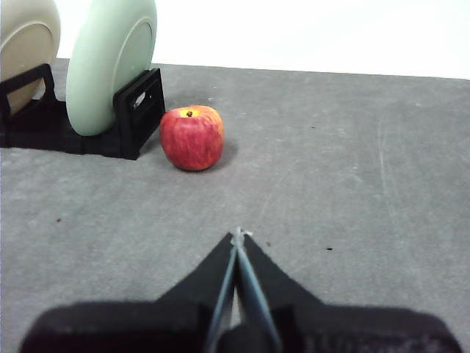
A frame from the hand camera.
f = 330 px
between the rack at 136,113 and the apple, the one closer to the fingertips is the apple.
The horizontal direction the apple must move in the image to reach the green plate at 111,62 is left.
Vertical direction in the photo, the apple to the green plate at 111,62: up.
